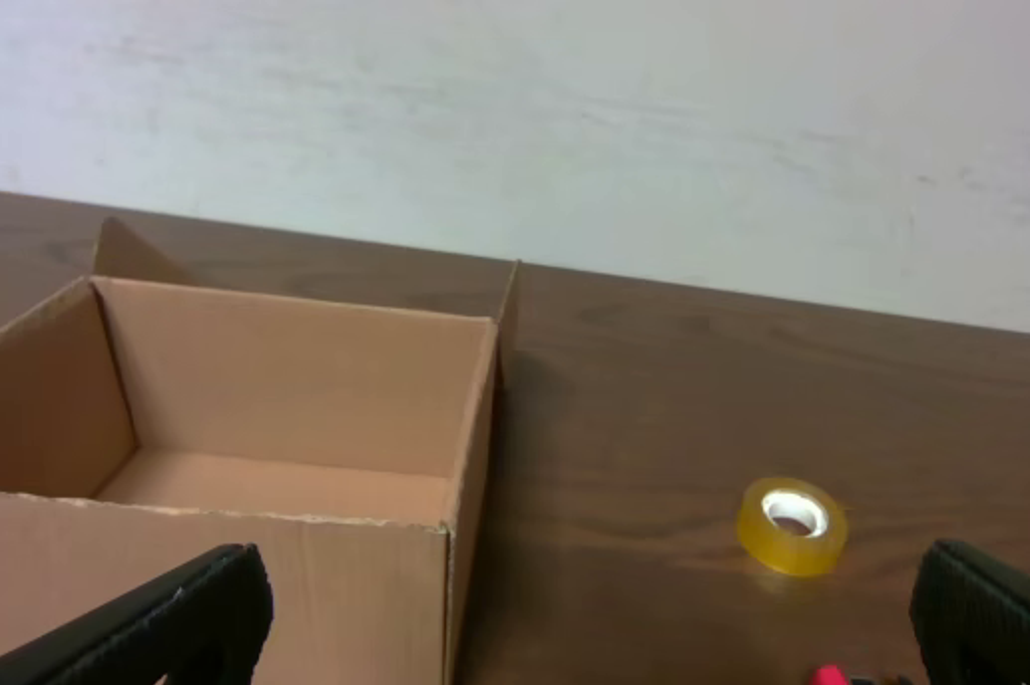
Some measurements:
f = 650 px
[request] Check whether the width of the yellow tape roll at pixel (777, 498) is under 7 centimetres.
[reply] Yes.
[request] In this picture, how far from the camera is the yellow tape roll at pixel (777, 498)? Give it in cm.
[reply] 34.8 centimetres.
